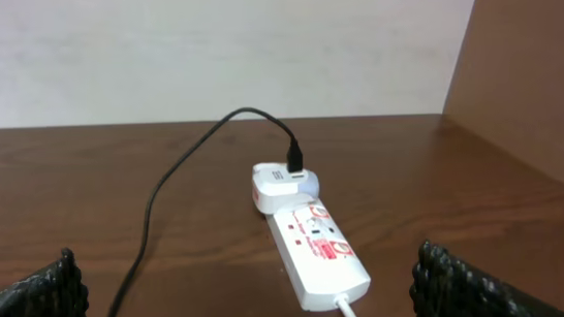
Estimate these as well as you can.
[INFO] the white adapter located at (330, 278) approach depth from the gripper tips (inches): 5.8
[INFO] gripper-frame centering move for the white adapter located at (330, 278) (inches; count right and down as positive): [2.9, 5.3]
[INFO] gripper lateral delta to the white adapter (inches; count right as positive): 2.9
